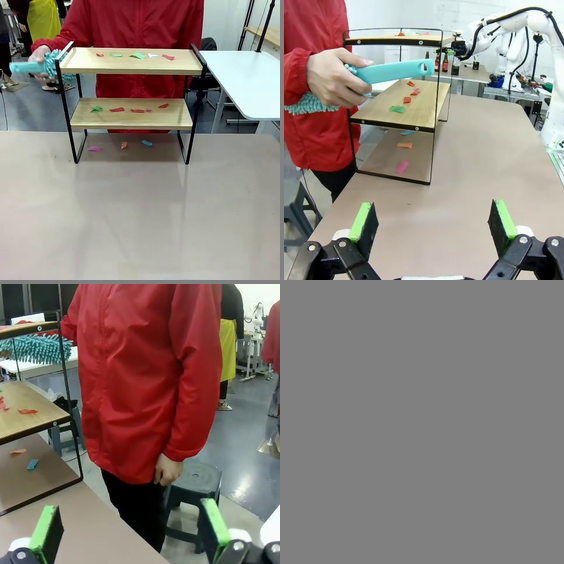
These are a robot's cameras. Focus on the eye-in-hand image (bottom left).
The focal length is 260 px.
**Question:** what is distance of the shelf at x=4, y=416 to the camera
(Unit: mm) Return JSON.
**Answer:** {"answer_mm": 501}

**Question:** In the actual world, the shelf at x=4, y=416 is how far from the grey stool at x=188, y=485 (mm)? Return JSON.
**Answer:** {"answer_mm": 937}

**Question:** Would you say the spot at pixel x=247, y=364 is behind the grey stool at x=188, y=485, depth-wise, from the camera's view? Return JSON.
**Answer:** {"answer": true}

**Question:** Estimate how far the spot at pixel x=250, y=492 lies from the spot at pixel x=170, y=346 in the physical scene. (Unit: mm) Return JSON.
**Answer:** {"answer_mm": 1487}

